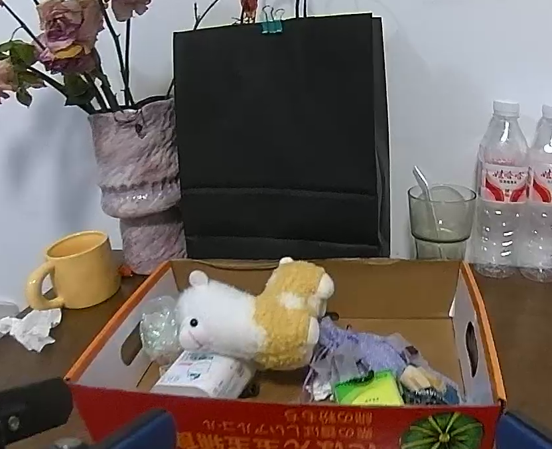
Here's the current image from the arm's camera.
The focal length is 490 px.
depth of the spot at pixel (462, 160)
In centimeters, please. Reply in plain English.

The camera is 60.9 centimeters from the spot at pixel (462, 160).

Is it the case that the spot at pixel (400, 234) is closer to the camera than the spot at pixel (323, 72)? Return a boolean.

False

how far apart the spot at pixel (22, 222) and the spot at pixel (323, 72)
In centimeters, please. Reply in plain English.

It's about 70.5 centimeters.

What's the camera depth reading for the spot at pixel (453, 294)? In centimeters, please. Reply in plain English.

The depth is 49.6 centimeters.

